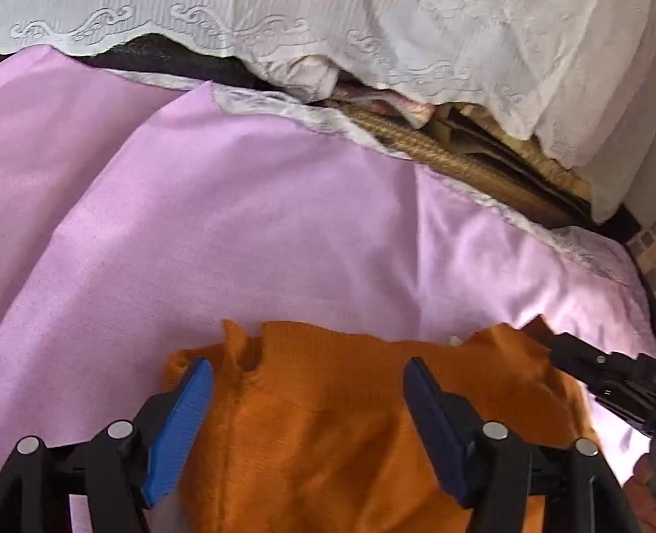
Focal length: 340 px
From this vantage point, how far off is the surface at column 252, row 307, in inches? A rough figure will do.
8 inches.
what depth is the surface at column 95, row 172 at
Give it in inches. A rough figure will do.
Close to 8 inches.
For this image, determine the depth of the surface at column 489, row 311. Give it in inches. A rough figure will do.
Looks like 11 inches.
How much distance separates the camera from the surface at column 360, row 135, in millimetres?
It's roughly 358 millimetres from the lens.
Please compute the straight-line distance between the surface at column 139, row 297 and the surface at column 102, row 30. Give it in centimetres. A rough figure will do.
That's roughly 38 centimetres.
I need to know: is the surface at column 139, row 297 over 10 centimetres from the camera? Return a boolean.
true
